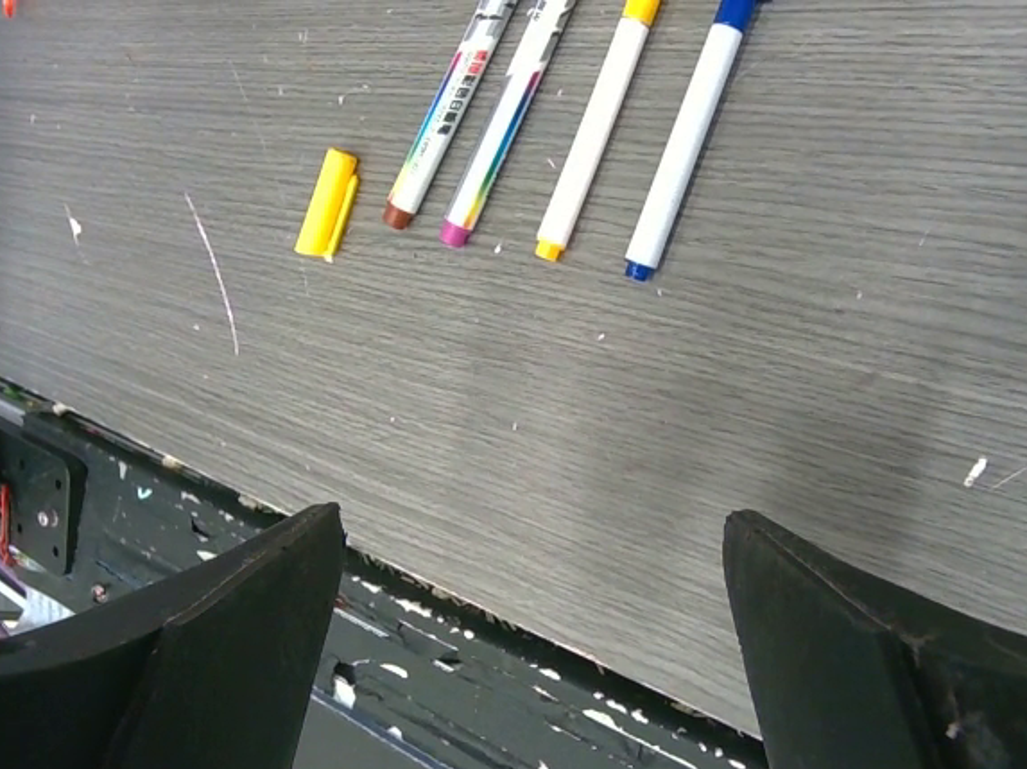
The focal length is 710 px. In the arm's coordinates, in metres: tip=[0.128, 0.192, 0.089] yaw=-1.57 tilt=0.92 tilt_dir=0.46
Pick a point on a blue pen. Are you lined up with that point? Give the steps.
Blue pen: pixel (696, 115)
Spot straight below the gripper: (666, 476)
Offset right in the picture ≈ 0.012 m
Offset up in the picture ≈ 0.104 m
Picture right, in the arm's axes = (cos(yaw), sin(yaw)) = (cos(-1.57), sin(-1.57)) = (0.001, -1.000)
Picture up, in the arm's axes = (-sin(yaw), cos(yaw)) = (1.000, 0.001)
Move = offset right × picture right + offset up × picture up = 0.012 × (0.001, -1.000) + 0.104 × (1.000, 0.001) = (0.104, -0.012) m
Goal = tip + move = (0.128, 0.192) + (0.104, -0.012) = (0.232, 0.180) m
Length of the move = √(0.104² + (-0.012)²) = 0.105 m
Lined up (within 0.02 m)? 0.105 ≥ 0.02, so no
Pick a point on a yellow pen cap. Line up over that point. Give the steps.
Yellow pen cap: pixel (321, 233)
Spot straight below the gripper: (666, 476)
Offset right in the picture ≈ -0.136 m
Offset up in the picture ≈ 0.087 m
Picture right, in the arm's axes = (cos(yaw), sin(yaw)) = (cos(-1.57), sin(-1.57)) = (0.001, -1.000)
Picture up, in the arm's axes = (-sin(yaw), cos(yaw)) = (1.000, 0.001)
Move = offset right × picture right + offset up × picture up = -0.136 × (0.001, -1.000) + 0.087 × (1.000, 0.001) = (0.087, 0.136) m
Goal = tip + move = (0.128, 0.192) + (0.087, 0.136) = (0.215, 0.328) m
Length of the move = √(0.087² + 0.136²) = 0.161 m
Lined up before the move (within 0.02 m)? 0.161 ≥ 0.02, so no
